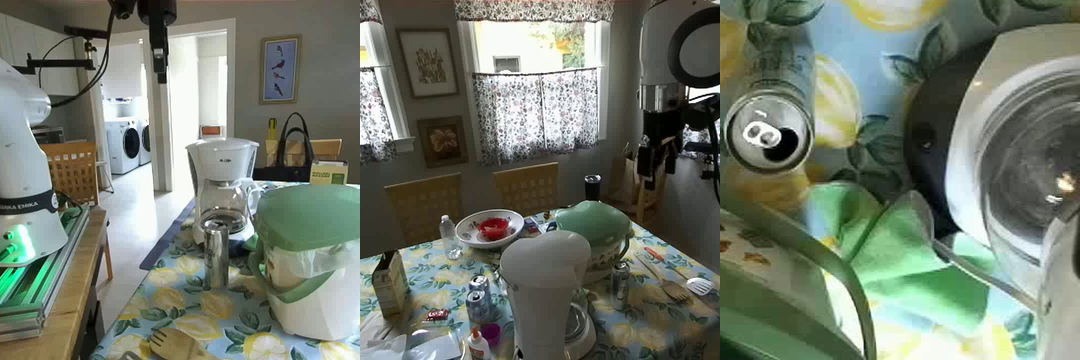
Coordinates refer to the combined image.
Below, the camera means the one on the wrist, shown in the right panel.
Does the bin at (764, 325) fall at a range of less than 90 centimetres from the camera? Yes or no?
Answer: yes
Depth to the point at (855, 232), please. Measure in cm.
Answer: Around 65.7 centimetres.
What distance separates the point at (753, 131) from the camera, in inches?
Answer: Looks like 19.1 inches.
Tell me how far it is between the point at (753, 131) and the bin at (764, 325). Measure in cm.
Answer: Close to 11.5 centimetres.
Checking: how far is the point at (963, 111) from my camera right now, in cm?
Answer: 60.4 centimetres from the camera.
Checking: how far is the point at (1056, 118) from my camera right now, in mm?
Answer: Around 596 millimetres.
